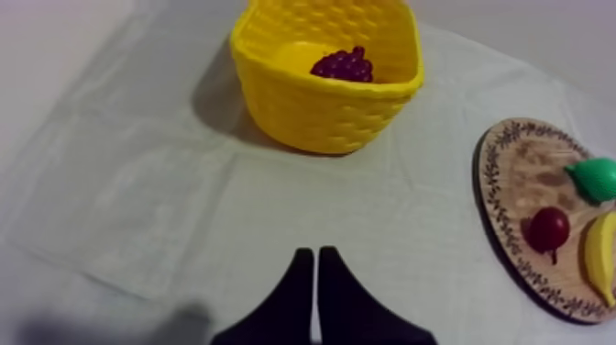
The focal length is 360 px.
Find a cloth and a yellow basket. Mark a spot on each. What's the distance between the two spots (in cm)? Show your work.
Cloth: at (138, 183), depth ≈ 34.0 cm
Yellow basket: at (321, 120), depth ≈ 33.1 cm
Gap in the image plane ≈ 19.8 cm
Depth gap = 34.0 - 33.1 = 0.9 cm
Total distance = √(gap in the image plane² + depth gap²) = √(19.8² + 0.9²) = 19.8 cm
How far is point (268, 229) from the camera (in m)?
0.329
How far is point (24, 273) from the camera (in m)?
0.262
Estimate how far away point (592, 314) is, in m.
0.290
